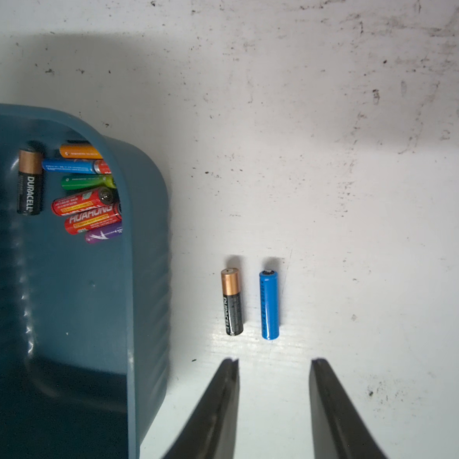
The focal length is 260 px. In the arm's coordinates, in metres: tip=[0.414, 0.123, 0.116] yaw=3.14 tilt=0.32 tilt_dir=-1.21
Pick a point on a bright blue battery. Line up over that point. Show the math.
Bright blue battery: at (269, 303)
Where the gripper would land: (285, 272)
Offset right in the picture ~ -0.011 m
Offset up in the picture ~ -0.019 m
Picture right, in the arm's axes = (cos(yaw), sin(yaw)) = (cos(3.14), sin(3.14)) = (-1.000, 0.002)
Picture up, in the arm's axes = (-sin(yaw), cos(yaw)) = (-0.002, -1.000)
Move = offset right * picture right + offset up * picture up = -0.011 * (-1.000, 0.002) + (-0.019) * (-0.002, -1.000) = (0.011, 0.019) m
Target = tip + move = (0.414, 0.123) + (0.011, 0.019) = (0.425, 0.142) m
Length of the move = sqrt(0.011**2 + 0.019**2) = 0.022 m
Lined up already (within 0.02 m)? 0.022 >= 0.02, so no
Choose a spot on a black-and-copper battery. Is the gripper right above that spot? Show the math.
Black-and-copper battery: at (232, 302)
Where the gripper would land: (285, 272)
Offset right in the picture ~ -0.040 m
Offset up in the picture ~ -0.020 m
Picture right, in the arm's axes = (cos(yaw), sin(yaw)) = (cos(3.14), sin(3.14)) = (-1.000, 0.002)
Picture up, in the arm's axes = (-sin(yaw), cos(yaw)) = (-0.002, -1.000)
Move = offset right * picture right + offset up * picture up = -0.040 * (-1.000, 0.002) + (-0.020) * (-0.002, -1.000) = (0.040, 0.020) m
Target = tip + move = (0.414, 0.123) + (0.040, 0.020) = (0.454, 0.143) m
Length of the move = sqrt(0.040**2 + 0.020**2) = 0.045 m
Lined up (within 0.02 m)? 0.045 >= 0.02, so no
